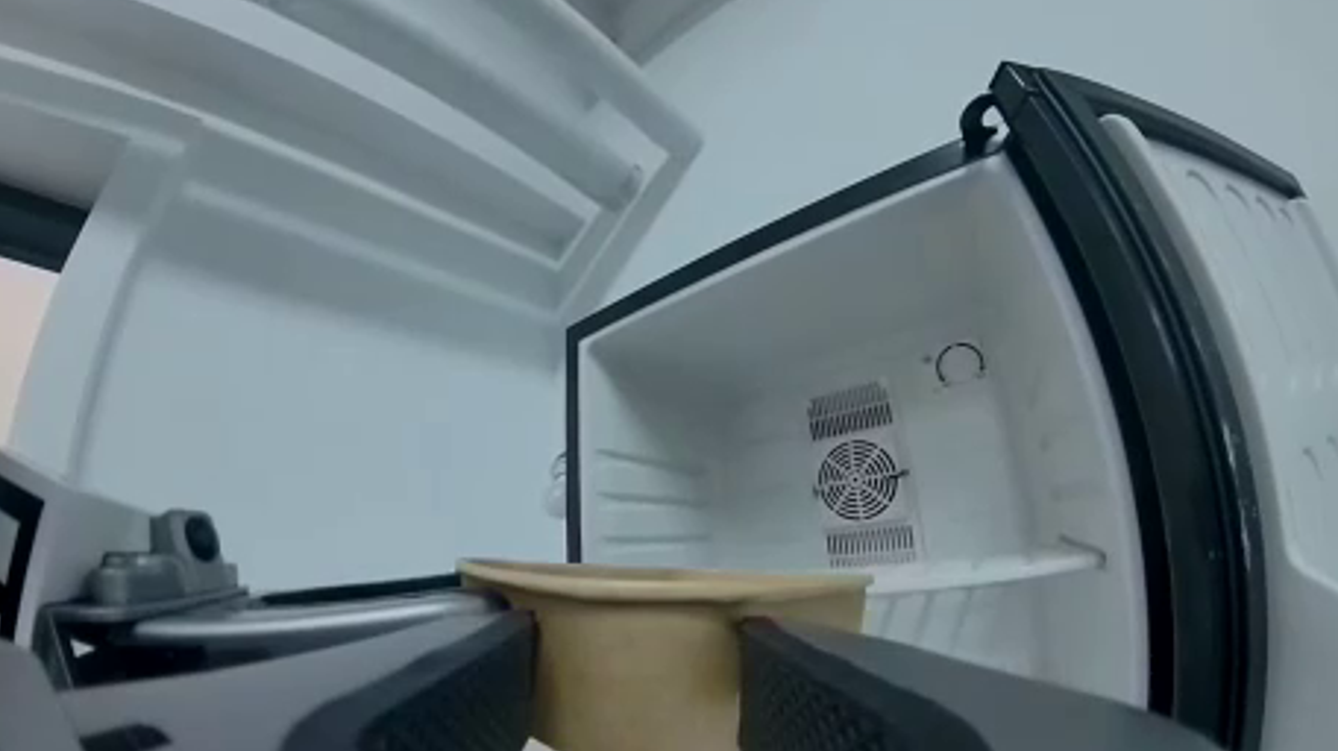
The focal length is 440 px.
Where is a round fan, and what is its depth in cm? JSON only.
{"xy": [861, 476], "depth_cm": 42.4}
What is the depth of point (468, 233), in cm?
103.2
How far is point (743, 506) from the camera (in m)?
0.507
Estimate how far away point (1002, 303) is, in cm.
30.4
